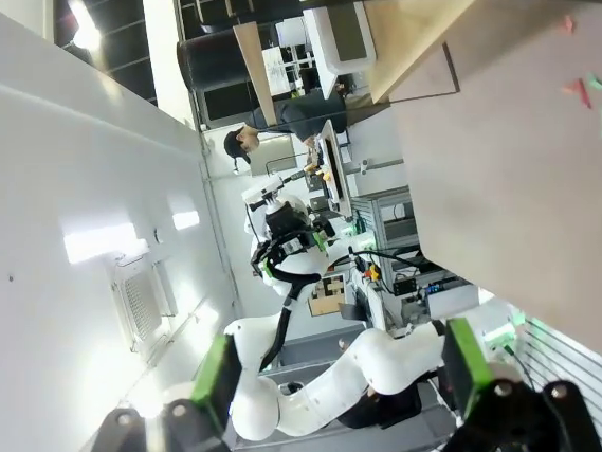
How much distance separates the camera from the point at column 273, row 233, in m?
0.65

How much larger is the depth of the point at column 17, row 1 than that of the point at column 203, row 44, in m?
2.72

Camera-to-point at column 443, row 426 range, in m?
3.05

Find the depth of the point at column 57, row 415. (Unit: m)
1.61

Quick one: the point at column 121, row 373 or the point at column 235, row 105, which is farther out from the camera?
point at column 235, row 105

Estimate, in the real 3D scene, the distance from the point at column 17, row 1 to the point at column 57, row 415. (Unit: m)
4.78

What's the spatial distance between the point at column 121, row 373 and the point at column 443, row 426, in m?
2.79

